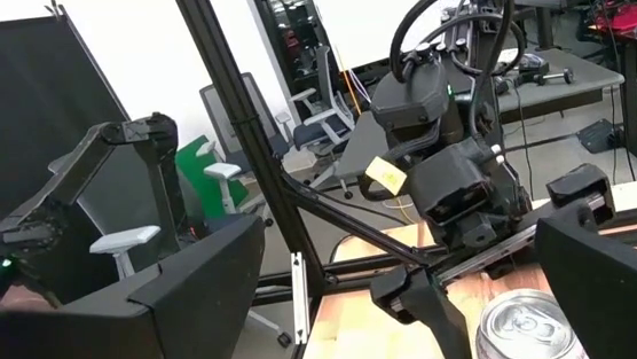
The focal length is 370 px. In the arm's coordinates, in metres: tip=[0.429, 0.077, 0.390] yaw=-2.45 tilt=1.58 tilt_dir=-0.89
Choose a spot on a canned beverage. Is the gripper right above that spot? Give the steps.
Canned beverage: pixel (528, 344)
Going straight down, the gripper lands: below the image
Gap right in the image ≈ 0.044 m
Gap up in the image ≈ 0.075 m
Image right, in the arm's axes = (cos(yaw), sin(yaw)) = (cos(-2.45), sin(-2.45)) = (-0.770, -0.638)
Image up, in the arm's axes = (-sin(yaw), cos(yaw)) = (0.638, -0.770)
Move = gap right × image right + gap up × image up = 0.044 × (-0.770, -0.638) + 0.075 × (0.638, -0.770) = (0.014, -0.086) m
New position = tip + move = (0.429, 0.077) + (0.014, -0.086) = (0.443, -0.009) m
Distance to move = √(0.014² + (-0.086)²) = 0.087 m
Lined up (within 0.02 m)? 0.087 ≥ 0.02, so no
